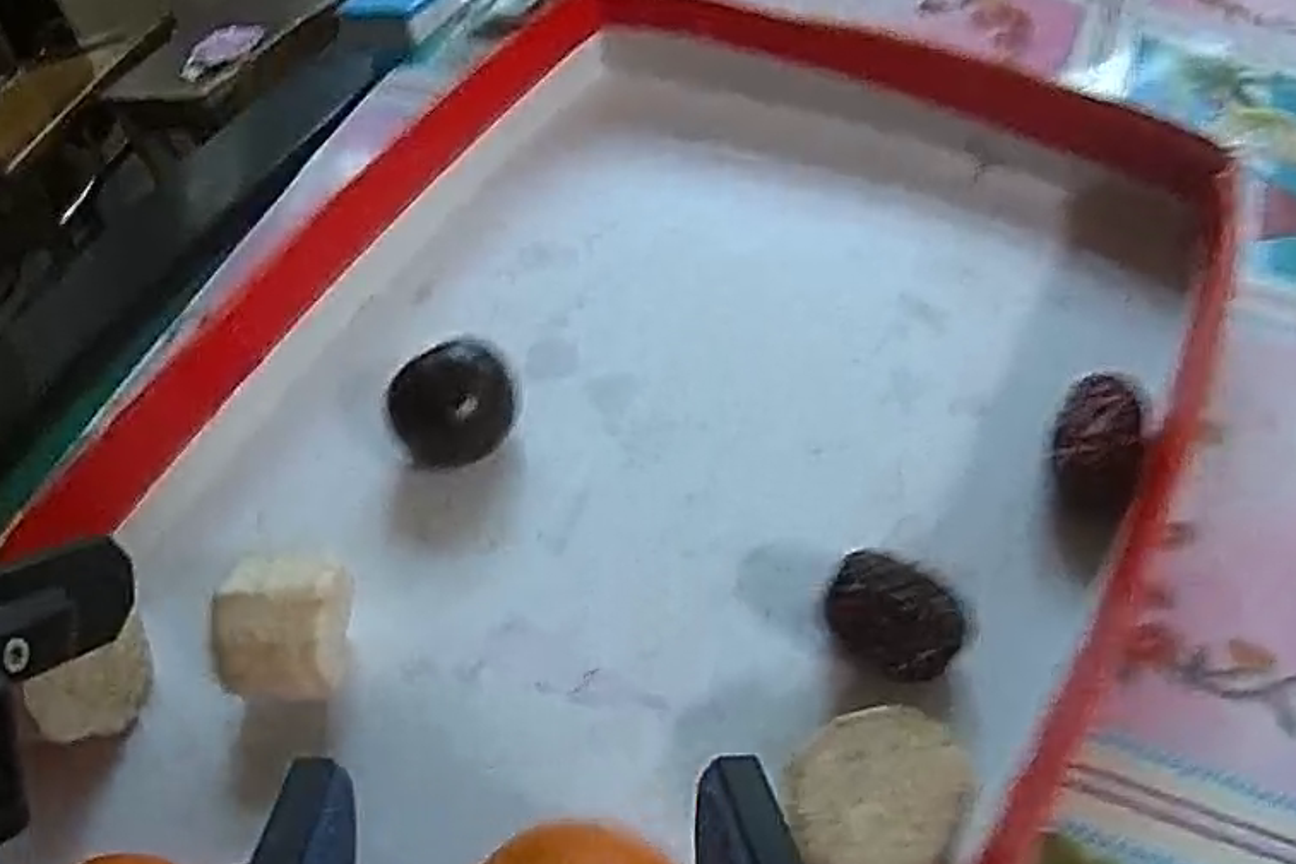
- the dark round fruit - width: 2.9 centimeters
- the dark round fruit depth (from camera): 22.2 centimeters
